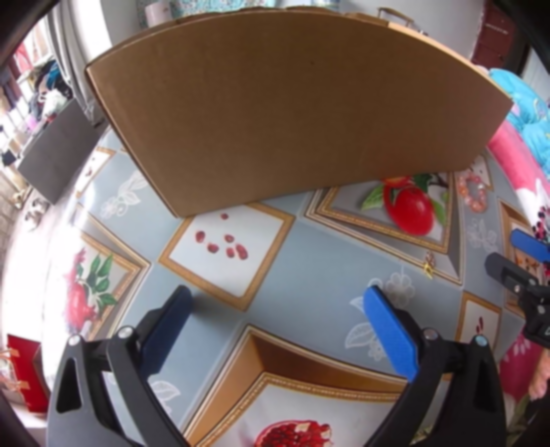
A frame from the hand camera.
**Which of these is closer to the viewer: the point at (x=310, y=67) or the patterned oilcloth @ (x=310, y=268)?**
The point at (x=310, y=67) is closest.

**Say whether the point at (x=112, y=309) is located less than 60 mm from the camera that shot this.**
No.

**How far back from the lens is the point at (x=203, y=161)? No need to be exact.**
It's roughly 95 mm from the lens.

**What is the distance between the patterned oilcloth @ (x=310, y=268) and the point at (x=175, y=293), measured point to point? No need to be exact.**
Approximately 76 mm.

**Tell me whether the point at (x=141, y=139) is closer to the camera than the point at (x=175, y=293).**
Yes.

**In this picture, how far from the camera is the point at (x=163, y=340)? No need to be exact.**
Somewhere near 72 mm.

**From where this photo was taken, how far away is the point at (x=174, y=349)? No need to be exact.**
About 97 mm.

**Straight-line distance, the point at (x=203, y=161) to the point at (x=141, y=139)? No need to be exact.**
About 33 mm.

